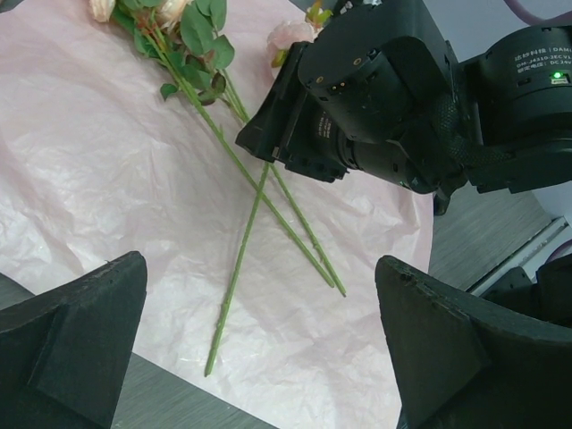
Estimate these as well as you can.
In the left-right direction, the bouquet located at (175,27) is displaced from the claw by 3.9in to the left.
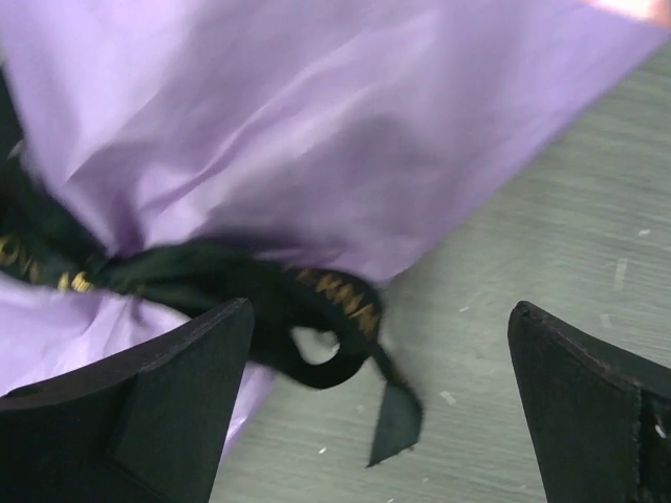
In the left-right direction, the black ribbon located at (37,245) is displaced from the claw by 5.0in to the left.
